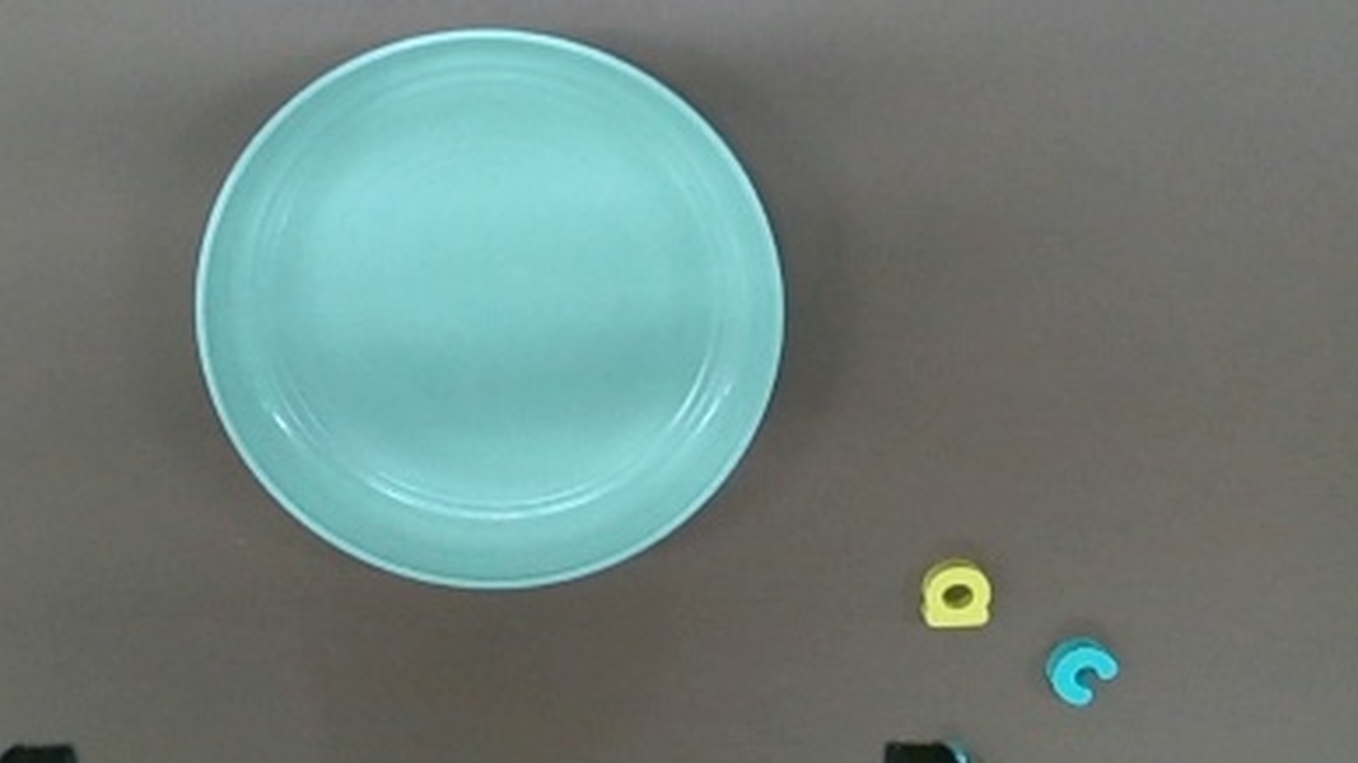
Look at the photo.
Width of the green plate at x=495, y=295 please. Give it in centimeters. 19.8 centimetres.
